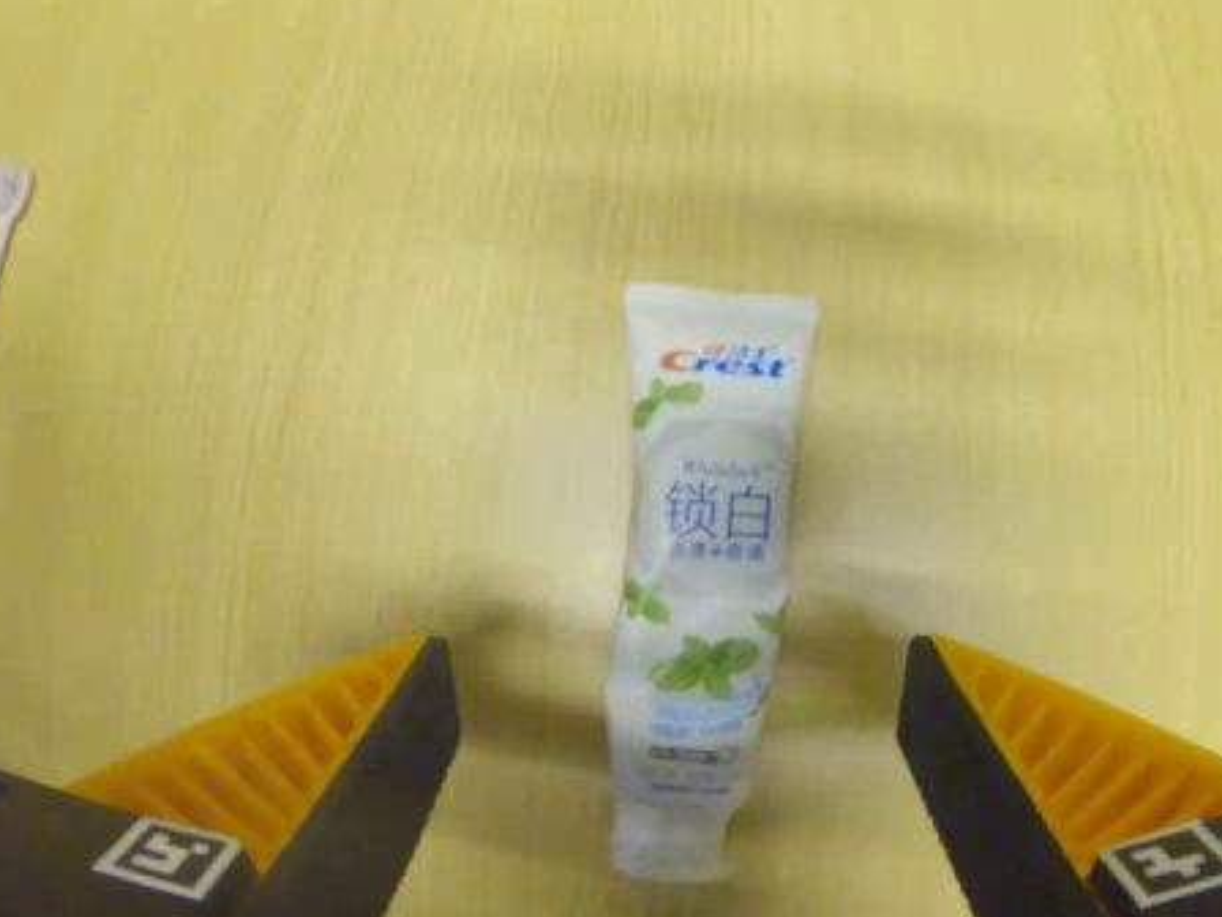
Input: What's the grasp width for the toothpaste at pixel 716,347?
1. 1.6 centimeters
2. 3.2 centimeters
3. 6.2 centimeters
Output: 2. 3.2 centimeters
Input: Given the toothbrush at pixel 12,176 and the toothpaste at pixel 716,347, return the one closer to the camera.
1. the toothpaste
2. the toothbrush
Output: 1. the toothpaste
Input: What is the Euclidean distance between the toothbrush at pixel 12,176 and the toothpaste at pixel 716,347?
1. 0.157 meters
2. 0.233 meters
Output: 2. 0.233 meters
